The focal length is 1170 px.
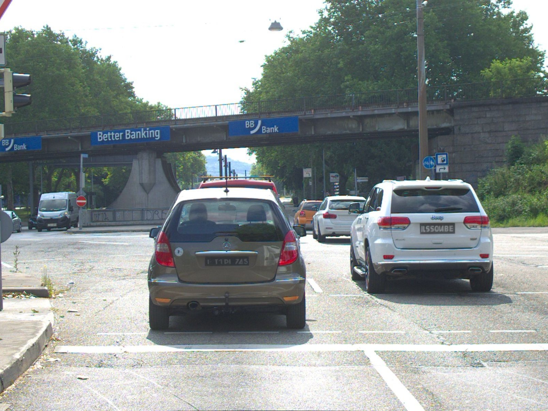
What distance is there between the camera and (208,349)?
35.6 feet

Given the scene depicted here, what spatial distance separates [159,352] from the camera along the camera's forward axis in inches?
420

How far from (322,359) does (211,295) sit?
2768 millimetres

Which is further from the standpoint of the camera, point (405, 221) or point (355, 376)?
point (405, 221)

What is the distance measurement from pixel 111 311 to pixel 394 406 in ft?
23.7

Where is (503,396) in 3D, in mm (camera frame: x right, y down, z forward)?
(1682, 1385, 8612)

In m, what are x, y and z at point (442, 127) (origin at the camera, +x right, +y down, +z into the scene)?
(9.62, -4.44, 67.06)

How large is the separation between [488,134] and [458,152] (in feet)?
6.80

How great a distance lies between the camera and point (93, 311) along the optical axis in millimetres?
14435

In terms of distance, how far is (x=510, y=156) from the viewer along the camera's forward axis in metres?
61.9

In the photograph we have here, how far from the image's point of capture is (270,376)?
9.39 metres

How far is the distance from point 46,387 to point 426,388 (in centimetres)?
282

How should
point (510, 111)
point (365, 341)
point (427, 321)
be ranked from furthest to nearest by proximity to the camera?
point (510, 111) > point (427, 321) > point (365, 341)

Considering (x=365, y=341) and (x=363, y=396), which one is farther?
(x=365, y=341)

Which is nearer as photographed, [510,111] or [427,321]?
[427,321]

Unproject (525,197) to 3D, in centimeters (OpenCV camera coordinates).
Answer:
(1144, -37, 5348)

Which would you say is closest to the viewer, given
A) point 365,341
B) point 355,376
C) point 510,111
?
point 355,376

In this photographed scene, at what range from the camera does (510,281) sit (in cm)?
1927

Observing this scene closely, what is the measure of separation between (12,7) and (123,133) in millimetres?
61013

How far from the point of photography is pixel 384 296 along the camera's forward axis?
16.6 metres

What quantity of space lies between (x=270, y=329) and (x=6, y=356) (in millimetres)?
3848

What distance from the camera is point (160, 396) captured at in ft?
27.7

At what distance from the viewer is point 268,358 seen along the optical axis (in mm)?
10360
